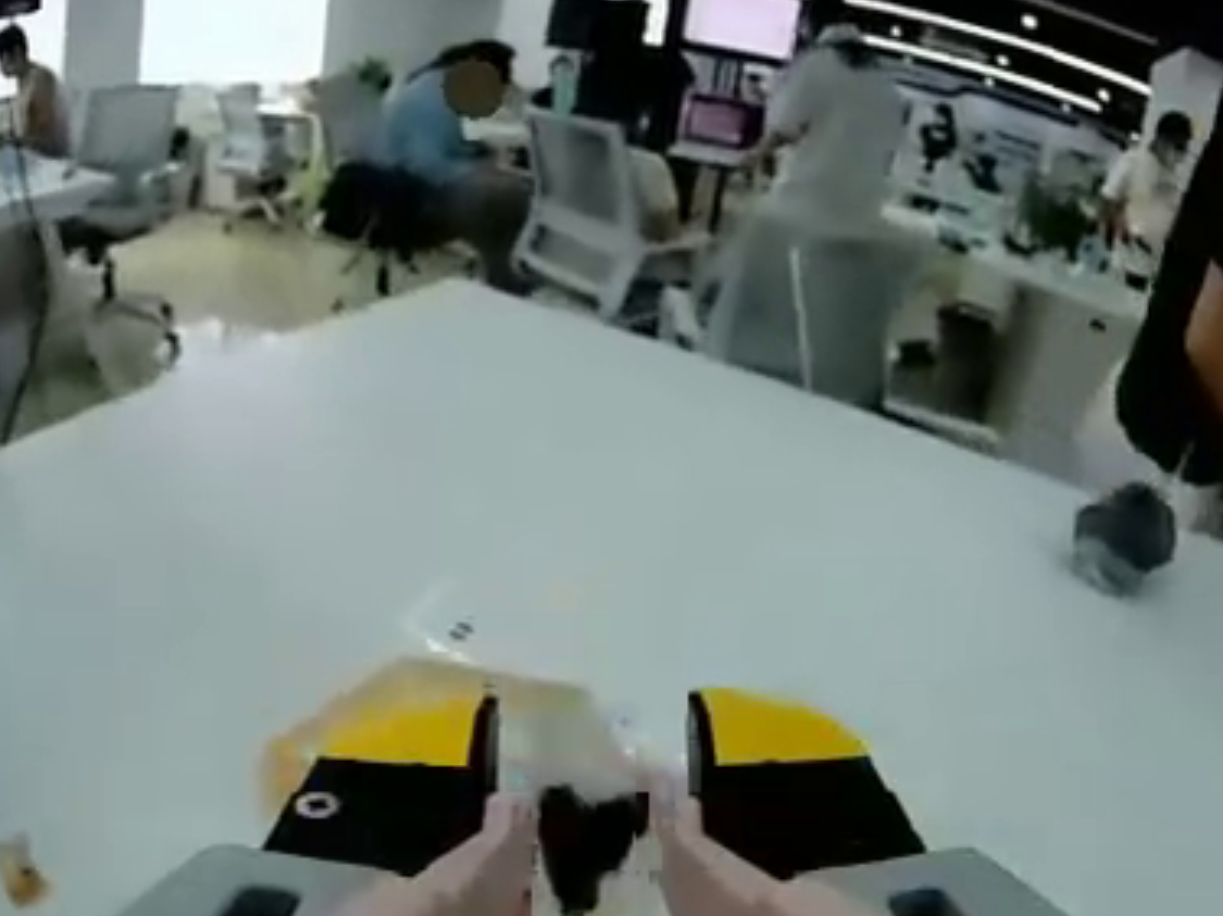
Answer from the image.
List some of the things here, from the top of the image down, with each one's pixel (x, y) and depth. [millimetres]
1. gray office chair: [347, 109]; 2433 mm
2. white desk: [500, 132]; 3647 mm
3. gray office chair: [125, 135]; 2188 mm
4. gray office chair: [256, 154]; 3843 mm
5. gray office chair: [582, 236]; 1951 mm
6. gray office chair: [784, 298]; 1440 mm
7. white desk: [1061, 330]; 2121 mm

